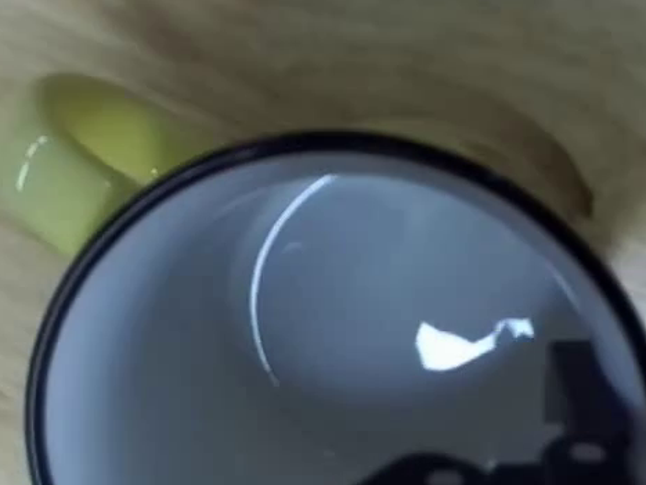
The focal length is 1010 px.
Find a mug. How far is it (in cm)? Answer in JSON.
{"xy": [378, 272], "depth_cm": 20.9}
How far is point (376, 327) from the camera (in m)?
0.212
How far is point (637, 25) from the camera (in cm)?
20.8
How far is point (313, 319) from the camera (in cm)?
21.2
